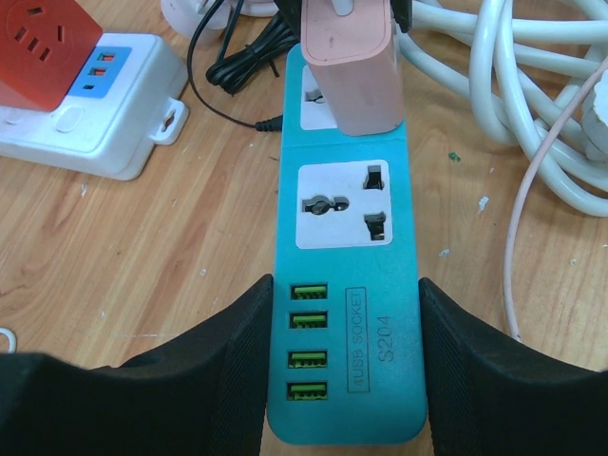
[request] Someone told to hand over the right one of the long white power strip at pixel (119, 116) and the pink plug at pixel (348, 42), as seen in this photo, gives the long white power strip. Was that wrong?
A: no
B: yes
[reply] B
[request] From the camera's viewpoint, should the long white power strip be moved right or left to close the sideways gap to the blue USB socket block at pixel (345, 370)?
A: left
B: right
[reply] B
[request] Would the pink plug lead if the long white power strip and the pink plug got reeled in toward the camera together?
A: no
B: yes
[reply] B
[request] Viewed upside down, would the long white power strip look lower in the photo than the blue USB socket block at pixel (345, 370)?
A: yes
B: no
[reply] A
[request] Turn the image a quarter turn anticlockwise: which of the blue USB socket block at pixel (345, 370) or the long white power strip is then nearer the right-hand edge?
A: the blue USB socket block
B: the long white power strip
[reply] A
